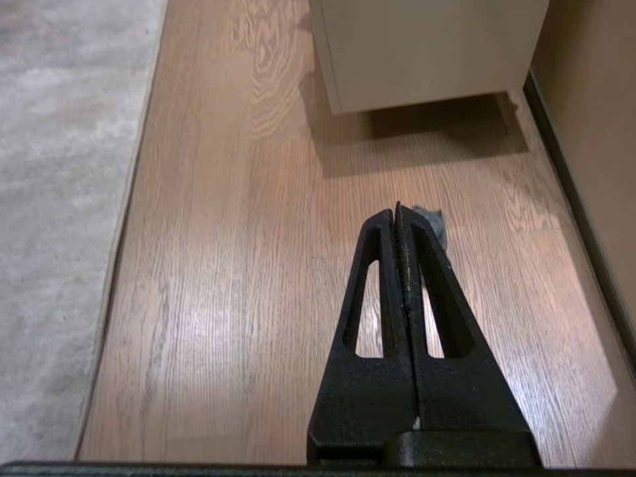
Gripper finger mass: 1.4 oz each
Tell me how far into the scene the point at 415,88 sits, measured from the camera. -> about 31.1 in
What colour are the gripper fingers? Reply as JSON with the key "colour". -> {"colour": "black"}
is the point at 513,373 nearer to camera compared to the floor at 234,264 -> yep
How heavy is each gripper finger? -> 1.4 oz
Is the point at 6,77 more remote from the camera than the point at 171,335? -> yep
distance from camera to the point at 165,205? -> about 37.3 in
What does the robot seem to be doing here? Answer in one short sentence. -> It seems to be reaching down to pick up a small greyish item, though the photo alone doesn't confirm that.
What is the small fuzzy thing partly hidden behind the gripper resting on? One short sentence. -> It is resting on the wood-look floor.
